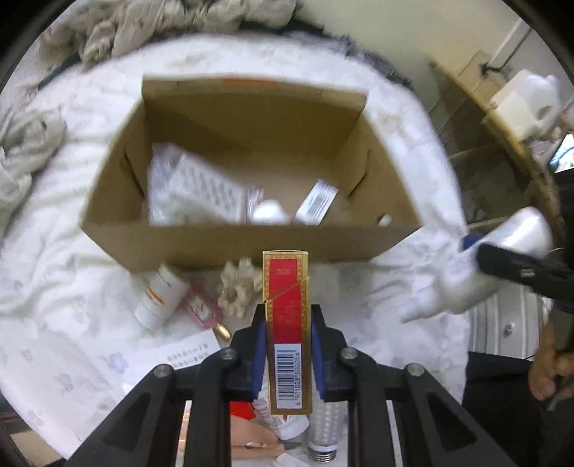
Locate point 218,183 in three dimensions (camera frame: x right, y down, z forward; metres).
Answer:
(-0.075, -0.074, 0.222)

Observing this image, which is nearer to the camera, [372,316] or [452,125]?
[372,316]

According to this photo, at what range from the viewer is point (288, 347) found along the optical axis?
0.342 ft

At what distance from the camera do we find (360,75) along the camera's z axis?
55.0 centimetres

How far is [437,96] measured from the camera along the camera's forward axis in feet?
2.288

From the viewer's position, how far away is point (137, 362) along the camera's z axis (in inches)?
6.05

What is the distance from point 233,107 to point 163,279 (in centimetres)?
20.6

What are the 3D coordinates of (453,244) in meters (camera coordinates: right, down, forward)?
(0.293, -0.016, 0.313)

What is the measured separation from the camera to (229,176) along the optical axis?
264 millimetres

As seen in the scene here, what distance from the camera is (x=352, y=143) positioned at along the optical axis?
27.2 cm

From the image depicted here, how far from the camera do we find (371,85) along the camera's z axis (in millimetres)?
525

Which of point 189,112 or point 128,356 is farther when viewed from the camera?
point 189,112

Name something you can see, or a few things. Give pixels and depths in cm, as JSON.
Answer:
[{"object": "red-and-gold cigarette pack", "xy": [289, 323], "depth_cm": 10.8}, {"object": "printed paper slip", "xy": [187, 354], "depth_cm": 15.5}]

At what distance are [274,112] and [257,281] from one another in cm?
20.3

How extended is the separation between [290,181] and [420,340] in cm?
27.0

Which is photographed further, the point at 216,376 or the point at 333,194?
the point at 333,194

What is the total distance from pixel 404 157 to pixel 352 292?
0.293 m

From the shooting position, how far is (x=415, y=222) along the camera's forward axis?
7.14 inches
